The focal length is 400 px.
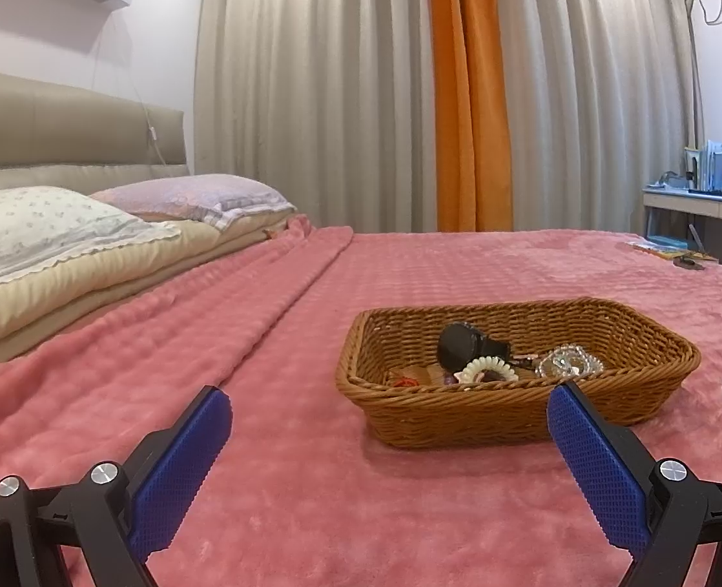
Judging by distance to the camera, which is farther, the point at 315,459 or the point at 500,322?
the point at 500,322

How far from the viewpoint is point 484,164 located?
6.370 ft

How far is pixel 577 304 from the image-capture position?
39.0 centimetres

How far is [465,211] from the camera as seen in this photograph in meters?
2.003

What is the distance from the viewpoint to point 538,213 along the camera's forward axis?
1.991 meters

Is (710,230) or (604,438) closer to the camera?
(604,438)

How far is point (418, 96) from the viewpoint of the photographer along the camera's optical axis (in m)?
1.886

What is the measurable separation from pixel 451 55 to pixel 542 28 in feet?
2.005

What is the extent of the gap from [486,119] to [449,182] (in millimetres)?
400

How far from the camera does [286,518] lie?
0.683 ft

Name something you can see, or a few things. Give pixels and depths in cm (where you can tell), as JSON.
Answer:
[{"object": "cream coiled band", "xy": [488, 369]}, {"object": "clear beaded bracelet", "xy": [569, 361]}, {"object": "brown wicker basket", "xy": [637, 419], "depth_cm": 25.0}]

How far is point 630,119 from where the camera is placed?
69.61 inches

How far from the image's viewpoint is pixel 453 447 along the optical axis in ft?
0.881

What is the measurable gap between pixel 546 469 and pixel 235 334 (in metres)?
0.371

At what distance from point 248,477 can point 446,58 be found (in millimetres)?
2153

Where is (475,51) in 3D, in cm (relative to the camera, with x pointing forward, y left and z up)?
(179.1, -59.8, 130.4)

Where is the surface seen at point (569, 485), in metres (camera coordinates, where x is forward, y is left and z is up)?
(0.209, -0.132, -0.126)

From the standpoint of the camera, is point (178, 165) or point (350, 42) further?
point (350, 42)
